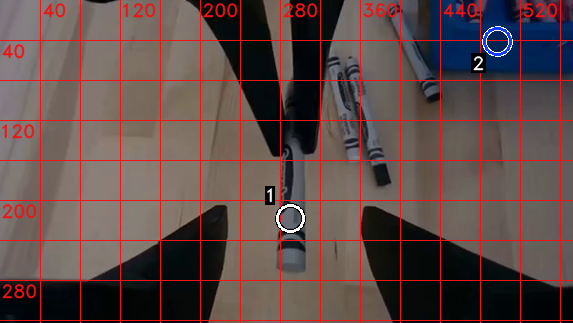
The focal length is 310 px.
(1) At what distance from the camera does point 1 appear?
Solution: 95 mm
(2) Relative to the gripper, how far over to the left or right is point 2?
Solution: 108 mm to the right
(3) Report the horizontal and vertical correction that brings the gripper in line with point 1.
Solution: 4 mm to the left / 9 mm up
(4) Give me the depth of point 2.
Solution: 160 mm
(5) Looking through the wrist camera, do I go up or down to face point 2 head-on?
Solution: Up
